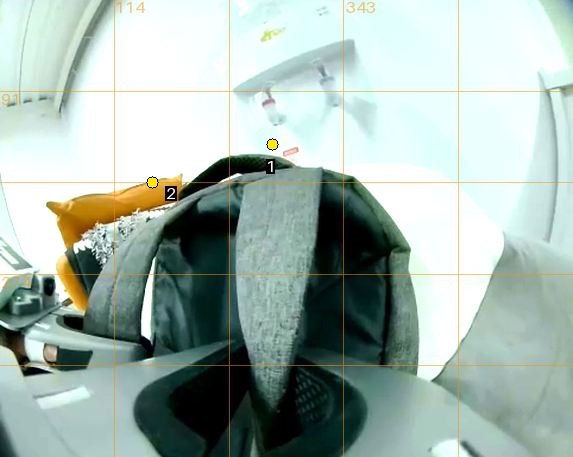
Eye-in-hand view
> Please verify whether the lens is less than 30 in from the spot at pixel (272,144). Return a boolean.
true
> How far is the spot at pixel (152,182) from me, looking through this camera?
23.0 in
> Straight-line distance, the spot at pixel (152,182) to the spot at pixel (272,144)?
21.1 in
